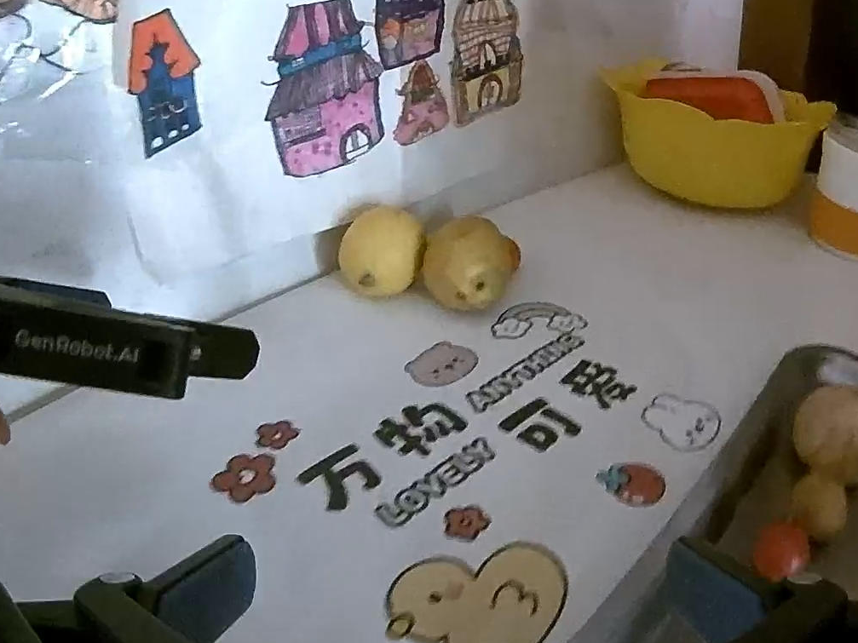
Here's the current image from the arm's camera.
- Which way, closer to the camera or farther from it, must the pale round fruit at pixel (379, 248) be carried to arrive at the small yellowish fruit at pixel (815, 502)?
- Closer
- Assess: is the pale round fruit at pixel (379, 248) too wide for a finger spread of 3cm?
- Yes
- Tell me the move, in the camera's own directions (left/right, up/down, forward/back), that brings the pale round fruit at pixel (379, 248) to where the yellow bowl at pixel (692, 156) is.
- 23.8cm right, 10.3cm up, 8.7cm forward
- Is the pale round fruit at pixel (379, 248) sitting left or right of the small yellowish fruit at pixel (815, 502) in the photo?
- Left
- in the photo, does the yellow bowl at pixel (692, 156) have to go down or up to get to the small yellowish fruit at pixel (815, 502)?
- Down
